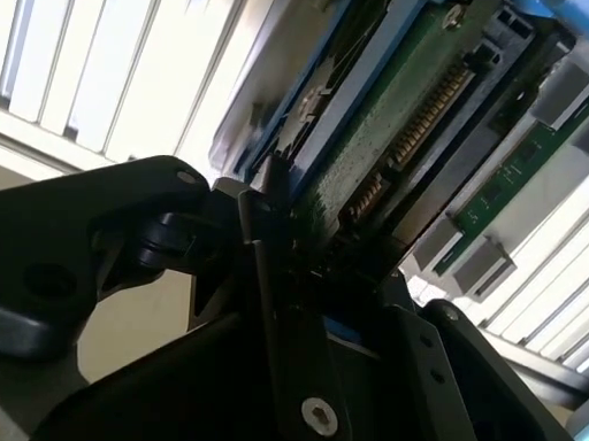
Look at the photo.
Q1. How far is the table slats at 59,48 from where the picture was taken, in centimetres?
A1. Around 25.0 cm.

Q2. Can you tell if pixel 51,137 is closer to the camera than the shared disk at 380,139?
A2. No.

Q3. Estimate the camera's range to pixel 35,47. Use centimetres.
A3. Around 25.0 cm.

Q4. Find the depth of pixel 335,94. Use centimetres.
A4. Around 14.3 cm.

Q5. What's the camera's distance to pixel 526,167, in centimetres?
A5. Around 25.5 cm.

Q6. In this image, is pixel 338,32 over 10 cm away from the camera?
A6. Yes.

